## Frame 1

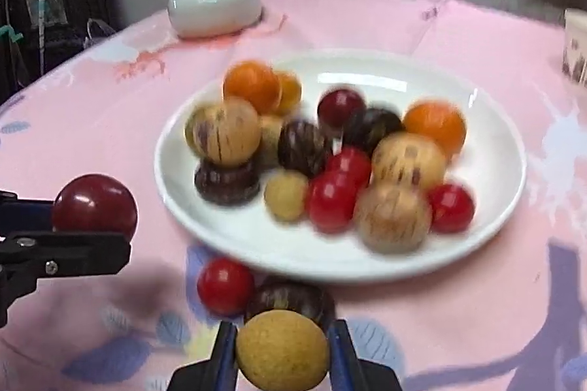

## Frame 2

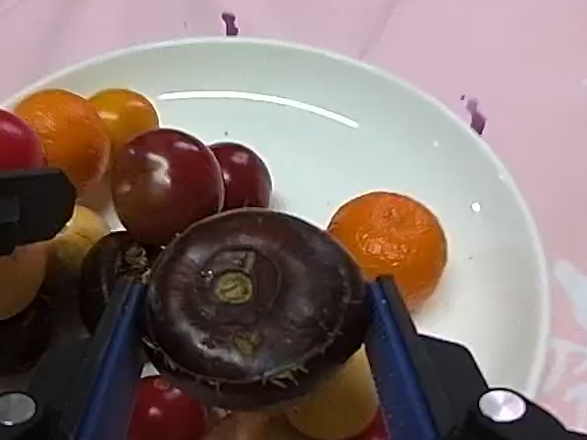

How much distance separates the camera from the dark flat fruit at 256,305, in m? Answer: 0.108 m
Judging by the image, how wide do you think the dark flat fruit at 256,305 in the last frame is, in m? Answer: 0.042 m
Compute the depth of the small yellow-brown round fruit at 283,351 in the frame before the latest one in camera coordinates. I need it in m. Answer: 0.109 m
